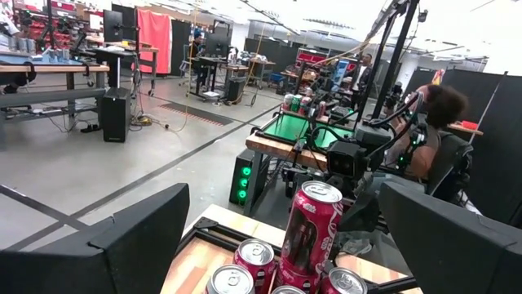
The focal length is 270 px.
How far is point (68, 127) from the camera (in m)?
3.430
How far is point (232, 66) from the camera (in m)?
5.860
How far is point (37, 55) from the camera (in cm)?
291.6
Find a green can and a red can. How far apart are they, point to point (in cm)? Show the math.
Green can: at (296, 101), depth ≈ 218.1 cm
Red can: at (316, 212), depth ≈ 33.2 cm
Difference in the image plane ≈ 51.7 cm
Depth difference = 218.1 - 33.2 = 184.9 cm
Straight-line distance = √(difference in the image plane² + depth difference²) = √(51.7² + 184.9²) = 192.0 cm
